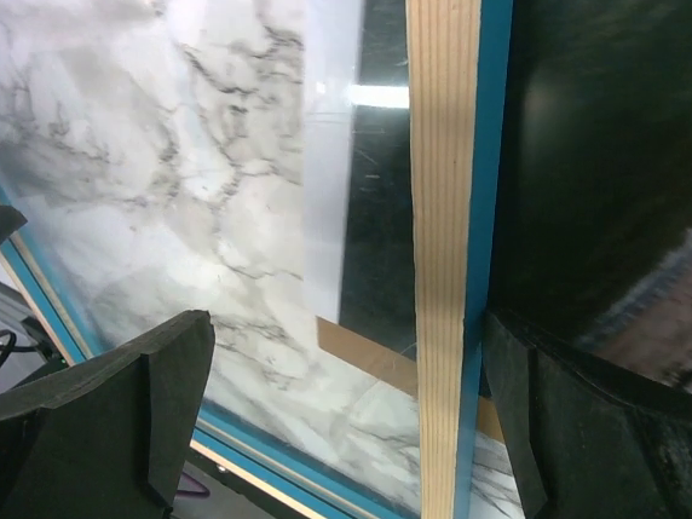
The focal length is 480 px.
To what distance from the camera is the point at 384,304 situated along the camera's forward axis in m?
0.174

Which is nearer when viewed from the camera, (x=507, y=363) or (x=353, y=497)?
(x=507, y=363)

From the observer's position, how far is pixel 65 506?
7.8cm

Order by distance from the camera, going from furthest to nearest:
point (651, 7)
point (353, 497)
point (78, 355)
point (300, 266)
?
point (78, 355), point (353, 497), point (300, 266), point (651, 7)

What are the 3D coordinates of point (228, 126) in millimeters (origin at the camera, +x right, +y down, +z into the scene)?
(-43, -48, 174)

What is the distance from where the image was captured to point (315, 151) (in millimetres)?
156

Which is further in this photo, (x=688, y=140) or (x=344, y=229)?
(x=344, y=229)

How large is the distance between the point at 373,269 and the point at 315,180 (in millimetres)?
37

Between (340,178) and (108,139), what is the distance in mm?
134

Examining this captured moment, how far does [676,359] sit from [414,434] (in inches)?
5.05

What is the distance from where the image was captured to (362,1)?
11.5 centimetres

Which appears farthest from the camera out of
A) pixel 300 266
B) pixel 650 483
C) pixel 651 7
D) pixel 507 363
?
pixel 300 266

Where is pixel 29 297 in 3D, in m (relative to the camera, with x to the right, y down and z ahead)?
(-0.273, 0.032, 0.416)

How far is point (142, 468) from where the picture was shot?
0.339 feet

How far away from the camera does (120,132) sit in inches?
8.51

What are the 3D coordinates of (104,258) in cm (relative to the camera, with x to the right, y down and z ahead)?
(-15.5, -0.1, 30.9)

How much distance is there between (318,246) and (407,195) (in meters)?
0.053

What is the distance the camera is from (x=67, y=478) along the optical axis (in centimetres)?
7.8

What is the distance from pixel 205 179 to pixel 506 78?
0.440ft

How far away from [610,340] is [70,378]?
0.430 feet

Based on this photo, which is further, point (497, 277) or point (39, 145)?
point (39, 145)

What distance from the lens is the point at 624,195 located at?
0.346 ft

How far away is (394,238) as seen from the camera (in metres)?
0.153
